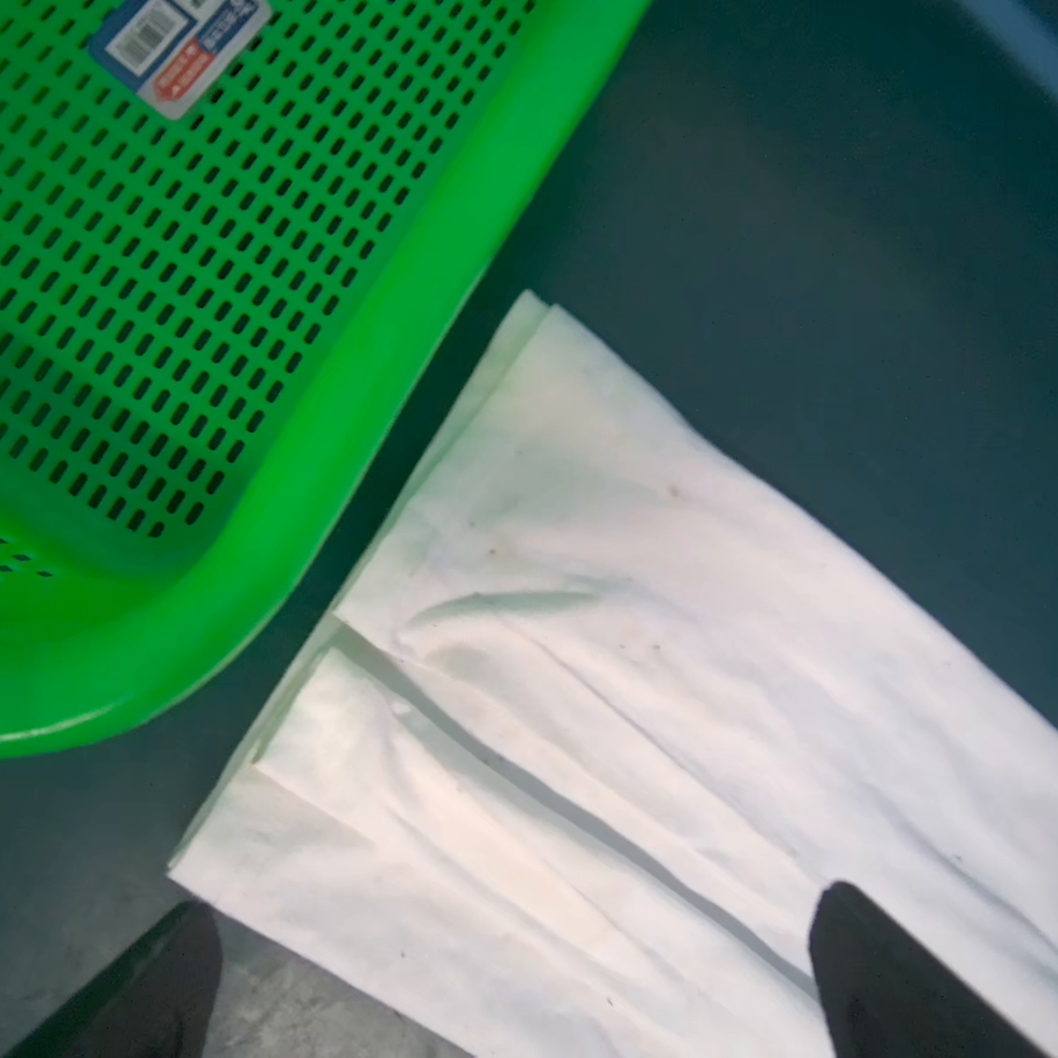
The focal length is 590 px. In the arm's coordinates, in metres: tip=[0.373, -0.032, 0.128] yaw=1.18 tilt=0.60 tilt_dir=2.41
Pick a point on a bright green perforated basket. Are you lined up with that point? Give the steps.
Bright green perforated basket: pixel (309, 477)
Spot straight below the gripper: (418, 743)
Error right in the image: about -0.032 m
Error up in the image: about 0.068 m
Image right, in the arm's axes = (cos(yaw), sin(yaw)) = (cos(1.18), sin(1.18)) = (0.381, 0.925)
Image up, in the arm's axes = (-sin(yaw), cos(yaw)) = (-0.925, 0.381)
Move = error right * image right + error up * image up = -0.032 * (0.381, 0.925) + 0.068 * (-0.925, 0.381) = (-0.075, -0.004) m
Target = tip + move = (0.373, -0.032) + (-0.075, -0.004) = (0.298, -0.036) m
Length of the move = sqrt((-0.075)^2 + (-0.004)^2) = 0.075 m
Lined up (within 0.02 m)? 0.075 >= 0.02, so no
